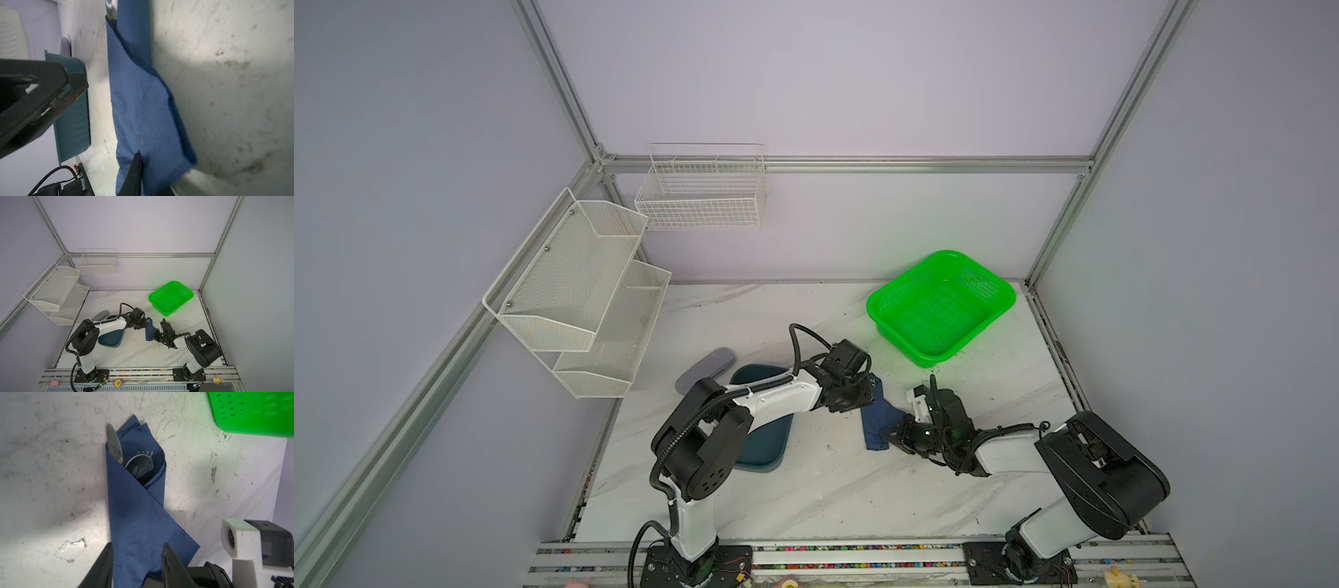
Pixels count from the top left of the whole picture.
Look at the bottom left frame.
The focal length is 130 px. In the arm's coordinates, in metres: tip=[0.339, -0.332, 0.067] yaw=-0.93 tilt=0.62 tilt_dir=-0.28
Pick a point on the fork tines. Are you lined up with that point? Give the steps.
Fork tines: at (145, 453)
Going straight down, the gripper lands at: (117, 526)
Gap right in the picture ≈ 0.033 m
Gap up in the picture ≈ 0.070 m
Picture right, in the arm's axes = (cos(yaw), sin(yaw)) = (cos(-0.93), sin(-0.93)) = (0.598, -0.802)
Picture up, in the arm's axes = (-sin(yaw), cos(yaw)) = (0.802, 0.598)
Move = gap right × picture right + gap up × picture up = 0.033 × (0.598, -0.802) + 0.070 × (0.802, 0.598) = (0.076, 0.015) m
Target = tip + move = (0.339, -0.332) + (0.076, 0.015) = (0.415, -0.317) m
Length of the move = √(0.076² + 0.015²) = 0.077 m
Lined up (within 0.02 m)? 0.077 ≥ 0.02, so no
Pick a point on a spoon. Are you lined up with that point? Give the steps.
Spoon: at (139, 466)
Going straight down, the gripper lands at: (117, 526)
Gap right in the picture ≈ 0.023 m
Gap up in the picture ≈ 0.058 m
Picture right, in the arm's axes = (cos(yaw), sin(yaw)) = (cos(-0.93), sin(-0.93)) = (0.598, -0.802)
Picture up, in the arm's axes = (-sin(yaw), cos(yaw)) = (0.802, 0.598)
Move = gap right × picture right + gap up × picture up = 0.023 × (0.598, -0.802) + 0.058 × (0.802, 0.598) = (0.060, 0.016) m
Target = tip + move = (0.339, -0.332) + (0.060, 0.016) = (0.399, -0.316) m
Length of the move = √(0.060² + 0.016²) = 0.062 m
Lined up (within 0.02 m)? 0.062 ≥ 0.02, so no
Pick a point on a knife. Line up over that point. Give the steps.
Knife: at (113, 442)
Going straight down, the gripper lands at: (117, 526)
Gap right in the picture ≈ -0.003 m
Gap up in the picture ≈ 0.077 m
Picture right, in the arm's axes = (cos(yaw), sin(yaw)) = (cos(-0.93), sin(-0.93)) = (0.598, -0.802)
Picture up, in the arm's axes = (-sin(yaw), cos(yaw)) = (0.802, 0.598)
Move = gap right × picture right + gap up × picture up = -0.003 × (0.598, -0.802) + 0.077 × (0.802, 0.598) = (0.060, 0.048) m
Target = tip + move = (0.339, -0.332) + (0.060, 0.048) = (0.399, -0.284) m
Length of the move = √(0.060² + 0.048²) = 0.077 m
Lined up to begin with (within 0.02 m)? 0.077 ≥ 0.02, so no
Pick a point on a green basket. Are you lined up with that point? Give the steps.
Green basket: at (256, 404)
Going straight down, the gripper lands at: (117, 526)
Gap right in the picture ≈ 0.131 m
Gap up in the picture ≈ 0.116 m
Picture right, in the arm's axes = (cos(yaw), sin(yaw)) = (cos(-0.93), sin(-0.93)) = (0.598, -0.802)
Picture up, in the arm's axes = (-sin(yaw), cos(yaw)) = (0.802, 0.598)
Move = gap right × picture right + gap up × picture up = 0.131 × (0.598, -0.802) + 0.116 × (0.802, 0.598) = (0.171, -0.036) m
Target = tip + move = (0.339, -0.332) + (0.171, -0.036) = (0.510, -0.368) m
Length of the move = √(0.171² + (-0.036)²) = 0.175 m
Lined up (within 0.02 m)? 0.175 ≥ 0.02, so no
